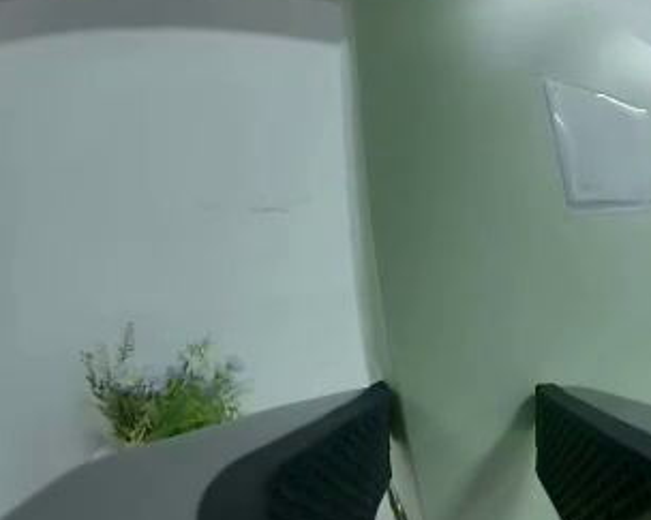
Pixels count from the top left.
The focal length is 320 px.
depth to point [418, 103]	10.4 cm.
distance point [414, 491] to point [418, 103]	14.0 cm.
measured distance point [506, 328] to point [384, 182]	6.7 cm.
point [607, 424] distance to camera	5.8 cm.
point [384, 182] z distance from camera	10.6 cm.
